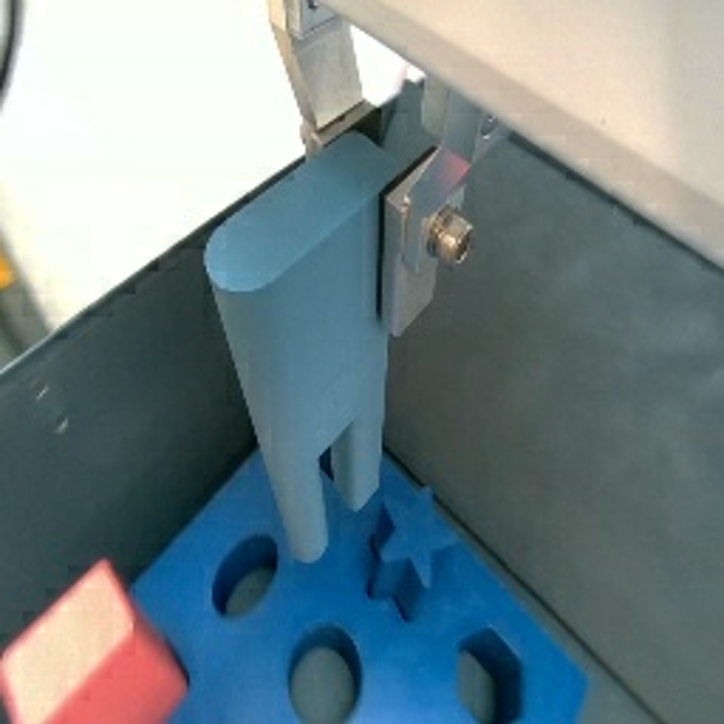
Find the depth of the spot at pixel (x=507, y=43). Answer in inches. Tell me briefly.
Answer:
The z-distance from the camera to the spot at pixel (x=507, y=43) is 2.7 in.
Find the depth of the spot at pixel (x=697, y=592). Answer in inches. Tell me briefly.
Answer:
The z-distance from the camera to the spot at pixel (x=697, y=592) is 11.2 in.
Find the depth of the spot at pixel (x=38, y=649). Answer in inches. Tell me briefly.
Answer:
The z-distance from the camera to the spot at pixel (x=38, y=649) is 6.2 in.
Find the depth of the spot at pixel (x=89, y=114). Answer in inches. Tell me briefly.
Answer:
The z-distance from the camera to the spot at pixel (x=89, y=114) is 10.2 in.
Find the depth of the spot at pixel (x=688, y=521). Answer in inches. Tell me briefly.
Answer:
The z-distance from the camera to the spot at pixel (x=688, y=521) is 11.3 in.
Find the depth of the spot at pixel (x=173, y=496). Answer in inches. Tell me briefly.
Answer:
The z-distance from the camera to the spot at pixel (x=173, y=496) is 12.5 in.
